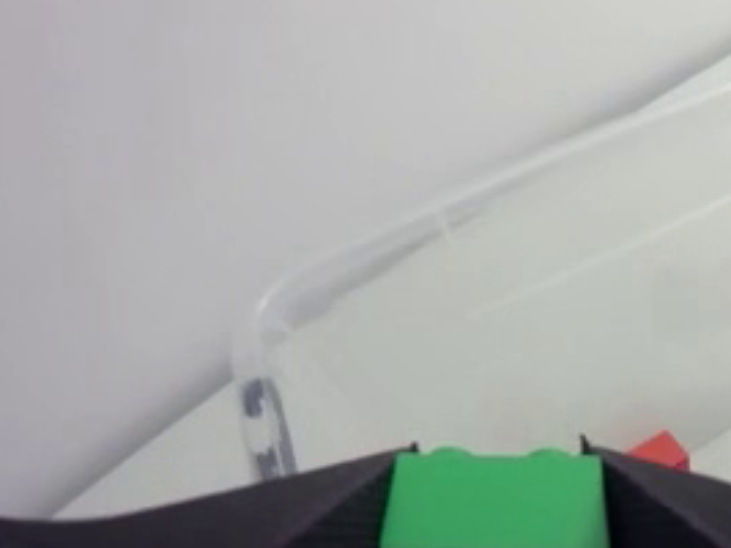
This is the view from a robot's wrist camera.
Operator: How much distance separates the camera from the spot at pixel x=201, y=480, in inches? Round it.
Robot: It's about 15 in away.
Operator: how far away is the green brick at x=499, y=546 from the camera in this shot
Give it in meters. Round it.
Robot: About 0.08 m.
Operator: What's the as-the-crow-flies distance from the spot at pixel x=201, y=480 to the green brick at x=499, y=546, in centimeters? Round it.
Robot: That's roughly 34 cm.
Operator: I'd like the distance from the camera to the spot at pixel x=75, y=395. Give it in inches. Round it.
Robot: I'd estimate 15 in.
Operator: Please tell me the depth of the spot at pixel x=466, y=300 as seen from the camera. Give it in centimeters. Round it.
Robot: The spot at pixel x=466, y=300 sits about 19 cm away.
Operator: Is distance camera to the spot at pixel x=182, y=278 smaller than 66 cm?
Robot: yep
